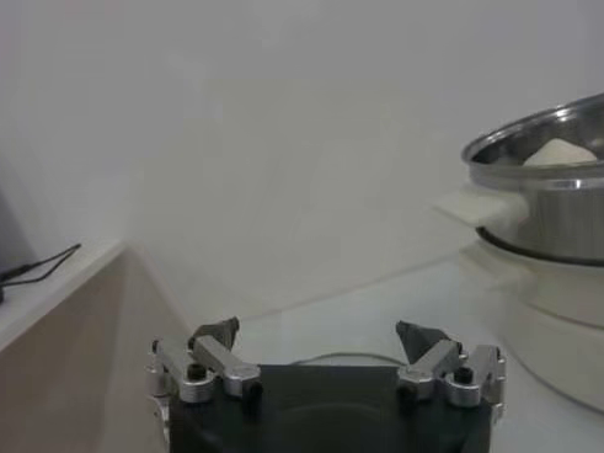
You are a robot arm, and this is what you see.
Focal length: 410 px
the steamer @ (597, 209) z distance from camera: 26 centimetres.
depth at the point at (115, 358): 74 centimetres.
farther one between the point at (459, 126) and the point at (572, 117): The point at (459, 126).
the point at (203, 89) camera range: 61 centimetres.
